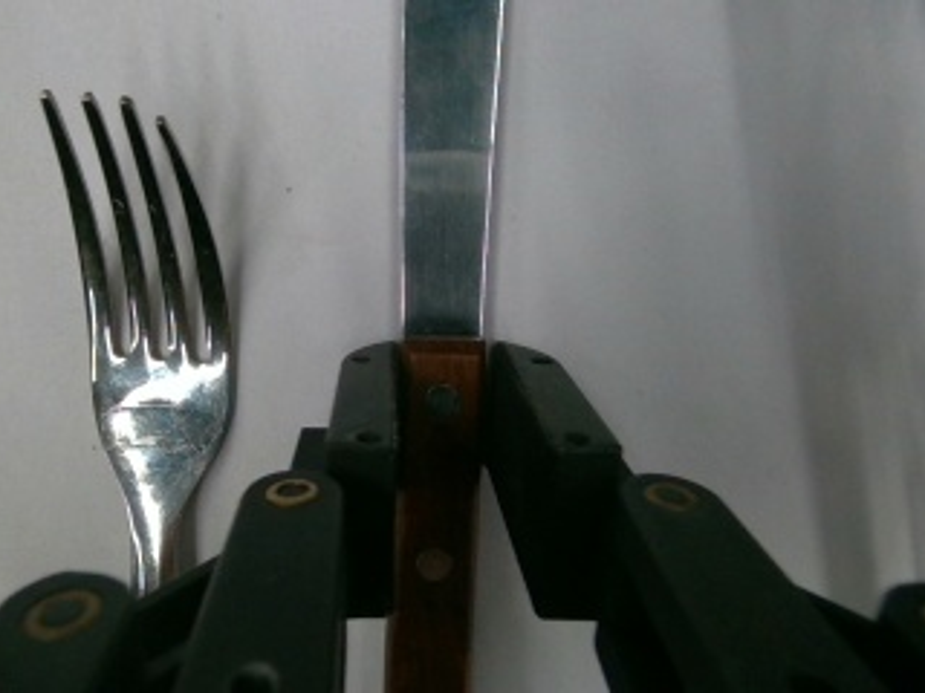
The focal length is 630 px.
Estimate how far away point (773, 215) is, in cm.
10.0
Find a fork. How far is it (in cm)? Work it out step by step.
Location: (163, 368)
Endpoints: (91, 344), (225, 321)
Apparent size = √((225 - 91)² + (344 - 321)²) = 136 px
True size ≈ 2.4 cm
Depth = focal length × true size / apparent size = 630 × 2.4 / 136 = 11.1 cm
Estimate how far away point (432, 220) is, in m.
0.086
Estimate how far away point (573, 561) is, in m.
0.071
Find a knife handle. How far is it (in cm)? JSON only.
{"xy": [443, 362], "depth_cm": 8.4}
